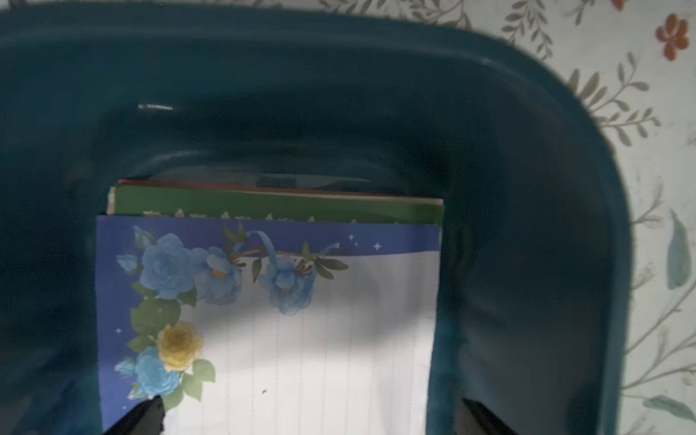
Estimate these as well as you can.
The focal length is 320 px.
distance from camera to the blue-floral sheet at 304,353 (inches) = 5.0
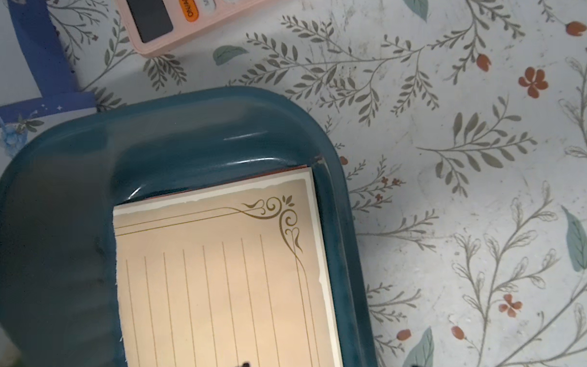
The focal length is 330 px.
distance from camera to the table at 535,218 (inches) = 6.9
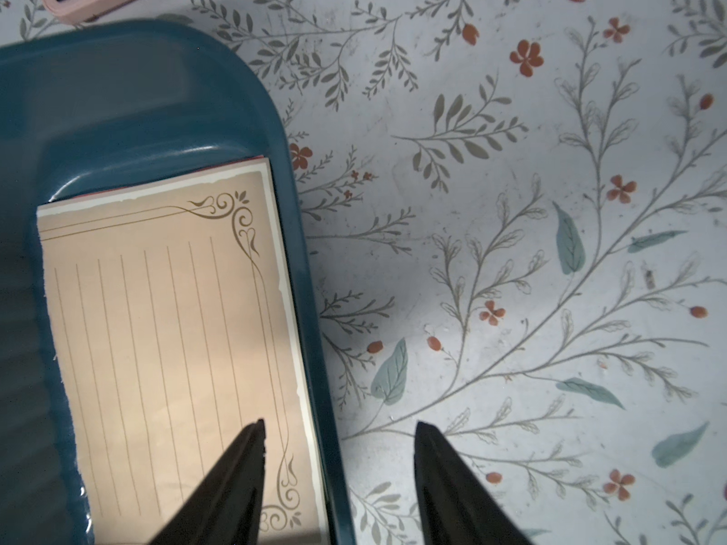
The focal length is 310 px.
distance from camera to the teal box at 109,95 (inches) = 4.8
